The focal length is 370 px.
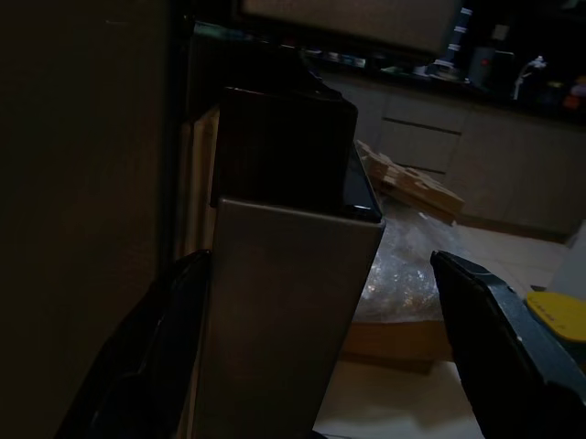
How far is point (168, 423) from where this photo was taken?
0.071 m

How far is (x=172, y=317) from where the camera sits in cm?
7.8

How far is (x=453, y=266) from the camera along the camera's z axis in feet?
0.320

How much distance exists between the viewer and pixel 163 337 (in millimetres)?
73

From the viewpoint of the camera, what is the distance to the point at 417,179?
965 mm

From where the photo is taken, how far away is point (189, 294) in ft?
0.295

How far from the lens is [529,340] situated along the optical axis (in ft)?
0.224

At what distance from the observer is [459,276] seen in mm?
93

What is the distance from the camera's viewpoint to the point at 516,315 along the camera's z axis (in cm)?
7.3
